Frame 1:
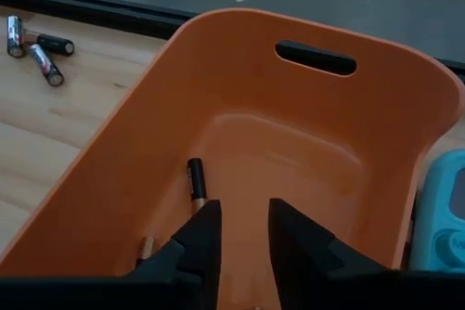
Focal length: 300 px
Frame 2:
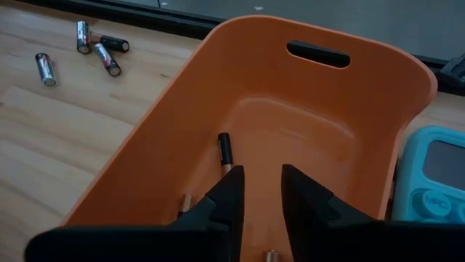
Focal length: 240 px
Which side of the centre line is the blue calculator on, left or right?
Right.
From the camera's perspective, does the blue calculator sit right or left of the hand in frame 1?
Right.
